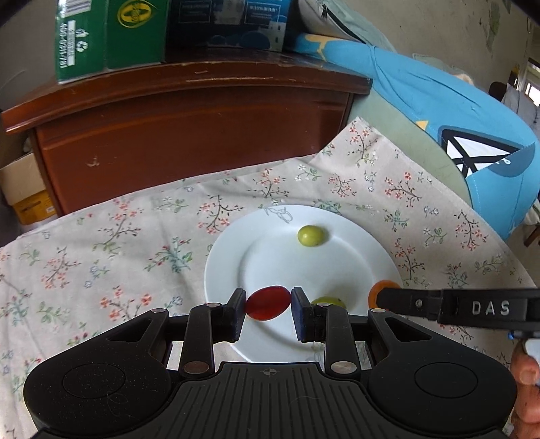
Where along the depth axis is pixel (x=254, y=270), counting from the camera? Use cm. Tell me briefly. Approximately 24.3 centimeters.
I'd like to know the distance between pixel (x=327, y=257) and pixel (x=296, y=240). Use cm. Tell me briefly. Approximately 3.9 centimeters.
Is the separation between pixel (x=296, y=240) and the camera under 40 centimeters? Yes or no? yes
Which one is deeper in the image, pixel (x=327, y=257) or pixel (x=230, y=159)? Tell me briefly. Probably pixel (x=230, y=159).
